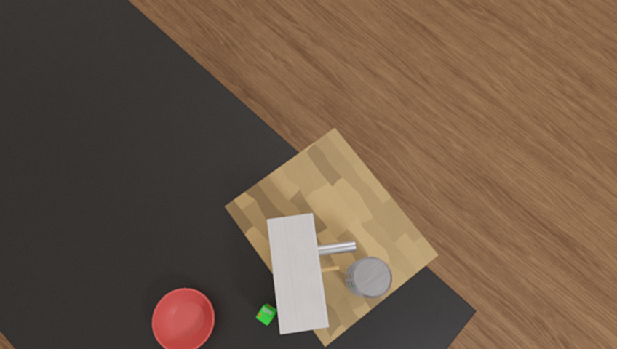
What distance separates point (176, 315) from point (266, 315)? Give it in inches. 7
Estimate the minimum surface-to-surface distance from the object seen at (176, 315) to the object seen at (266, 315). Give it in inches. 3
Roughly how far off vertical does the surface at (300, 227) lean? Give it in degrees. 90
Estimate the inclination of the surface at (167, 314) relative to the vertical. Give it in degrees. 49
